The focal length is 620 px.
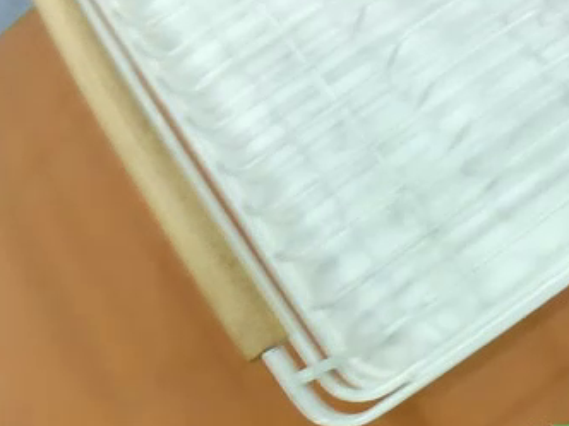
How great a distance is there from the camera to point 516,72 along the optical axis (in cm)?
29.3

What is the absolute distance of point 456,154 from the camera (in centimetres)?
29.3

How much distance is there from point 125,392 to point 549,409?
217 mm

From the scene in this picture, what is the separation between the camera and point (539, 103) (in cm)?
28.8

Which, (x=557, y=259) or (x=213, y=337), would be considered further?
(x=213, y=337)

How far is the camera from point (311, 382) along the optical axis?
11.09 inches

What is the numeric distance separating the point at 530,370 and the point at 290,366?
114 mm

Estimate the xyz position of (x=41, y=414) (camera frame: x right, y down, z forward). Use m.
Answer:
(-0.141, 0.111, 0.324)

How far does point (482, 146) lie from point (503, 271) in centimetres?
6.2

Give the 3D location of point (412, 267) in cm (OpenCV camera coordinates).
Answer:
(6.0, 2.6, 28.8)

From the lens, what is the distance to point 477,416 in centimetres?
27.4

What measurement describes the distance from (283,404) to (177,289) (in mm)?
81

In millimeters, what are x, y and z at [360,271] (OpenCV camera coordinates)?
(36, 28, 293)

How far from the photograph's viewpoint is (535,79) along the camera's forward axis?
0.290 meters

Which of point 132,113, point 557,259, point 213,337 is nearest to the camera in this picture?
point 132,113

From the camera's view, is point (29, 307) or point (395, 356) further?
point (29, 307)

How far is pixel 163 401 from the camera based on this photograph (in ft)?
1.017

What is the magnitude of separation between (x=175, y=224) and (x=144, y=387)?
16.2cm

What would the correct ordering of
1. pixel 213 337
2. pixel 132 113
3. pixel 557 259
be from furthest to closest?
1. pixel 213 337
2. pixel 557 259
3. pixel 132 113

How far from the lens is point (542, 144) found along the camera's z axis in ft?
0.930

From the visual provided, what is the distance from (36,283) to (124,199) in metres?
0.072

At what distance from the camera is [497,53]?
29.8 cm
